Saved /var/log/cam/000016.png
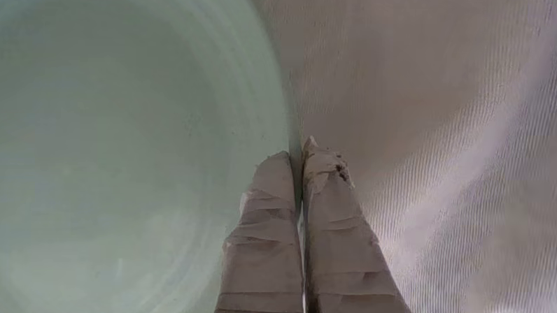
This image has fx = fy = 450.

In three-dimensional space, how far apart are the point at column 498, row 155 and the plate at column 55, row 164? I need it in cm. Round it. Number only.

16

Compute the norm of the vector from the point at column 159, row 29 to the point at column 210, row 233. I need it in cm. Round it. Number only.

7

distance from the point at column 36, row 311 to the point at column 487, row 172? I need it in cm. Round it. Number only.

18

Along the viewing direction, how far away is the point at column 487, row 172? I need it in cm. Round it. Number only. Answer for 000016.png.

13

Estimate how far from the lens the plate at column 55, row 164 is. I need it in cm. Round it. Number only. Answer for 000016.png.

18

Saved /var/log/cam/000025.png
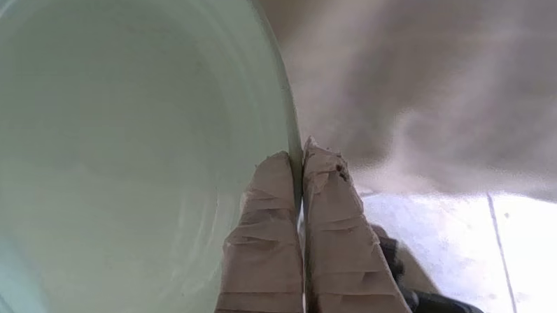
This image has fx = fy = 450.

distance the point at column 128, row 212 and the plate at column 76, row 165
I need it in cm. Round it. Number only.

3

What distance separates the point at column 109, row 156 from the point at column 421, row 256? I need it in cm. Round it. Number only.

57

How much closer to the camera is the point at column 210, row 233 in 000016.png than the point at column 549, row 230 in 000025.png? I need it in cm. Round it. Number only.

44

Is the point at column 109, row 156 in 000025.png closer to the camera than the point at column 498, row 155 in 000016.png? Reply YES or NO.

NO

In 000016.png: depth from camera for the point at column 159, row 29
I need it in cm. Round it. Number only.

16

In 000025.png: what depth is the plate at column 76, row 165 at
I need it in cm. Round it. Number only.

19

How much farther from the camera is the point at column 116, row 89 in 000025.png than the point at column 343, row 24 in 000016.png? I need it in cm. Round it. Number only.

5

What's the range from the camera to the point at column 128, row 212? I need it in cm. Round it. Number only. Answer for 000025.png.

18

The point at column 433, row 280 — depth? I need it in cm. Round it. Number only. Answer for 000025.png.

65

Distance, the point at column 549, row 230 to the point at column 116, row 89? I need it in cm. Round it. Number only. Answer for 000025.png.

61

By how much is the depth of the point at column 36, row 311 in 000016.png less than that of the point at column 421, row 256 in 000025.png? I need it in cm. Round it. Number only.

48

